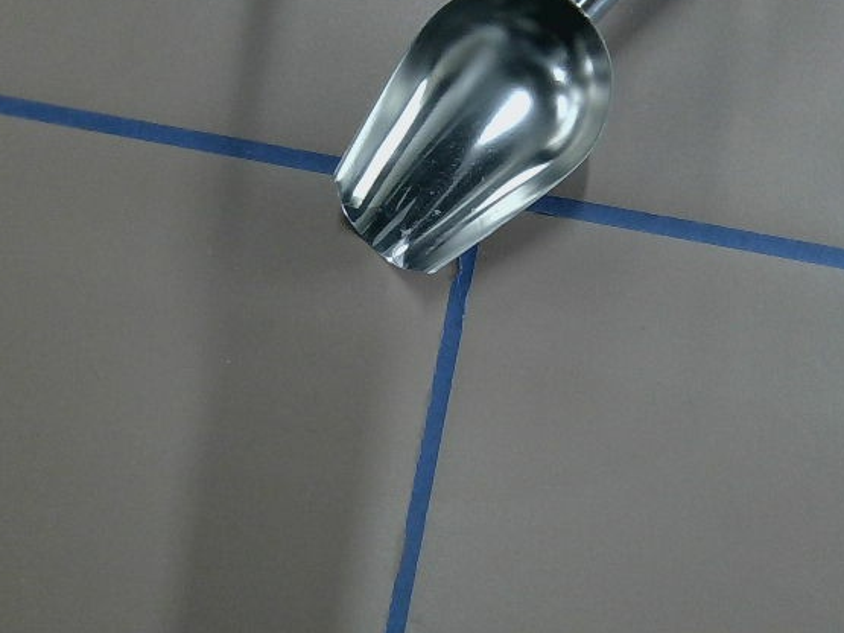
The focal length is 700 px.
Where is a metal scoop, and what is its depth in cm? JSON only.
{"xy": [493, 104], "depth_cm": 33.9}
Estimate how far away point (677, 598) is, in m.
0.360
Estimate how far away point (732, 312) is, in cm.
35.9
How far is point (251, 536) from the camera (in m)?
0.369
